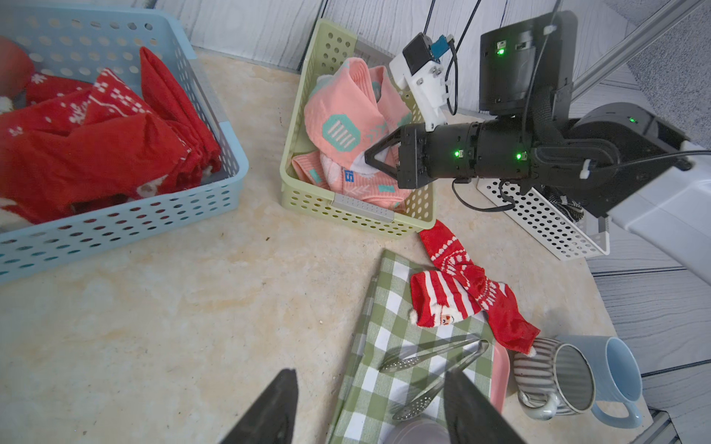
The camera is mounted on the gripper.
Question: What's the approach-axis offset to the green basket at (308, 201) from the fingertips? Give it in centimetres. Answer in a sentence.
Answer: Moving straight along its axis, the tool tip reaches the level of the green basket at (308, 201) after 22.9cm.

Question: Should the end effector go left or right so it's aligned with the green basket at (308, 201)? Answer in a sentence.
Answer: In this image, the green basket at (308, 201) sits on the gripper's left.

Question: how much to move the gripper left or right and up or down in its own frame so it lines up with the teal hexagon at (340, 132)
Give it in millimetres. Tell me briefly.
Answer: Move the gripper 29mm left and 54mm up.

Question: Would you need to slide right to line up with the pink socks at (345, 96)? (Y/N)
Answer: N

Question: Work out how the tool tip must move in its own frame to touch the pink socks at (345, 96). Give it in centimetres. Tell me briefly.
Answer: Shift 2.1cm left, 9.1cm up and 27.3cm forward.

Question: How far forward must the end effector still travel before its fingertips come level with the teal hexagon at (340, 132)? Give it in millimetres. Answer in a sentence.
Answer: Projected onto the approach axis, the distance from the fingertips to the teal hexagon at (340, 132) comes to 275mm.

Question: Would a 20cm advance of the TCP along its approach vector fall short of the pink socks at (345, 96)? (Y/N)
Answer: Y

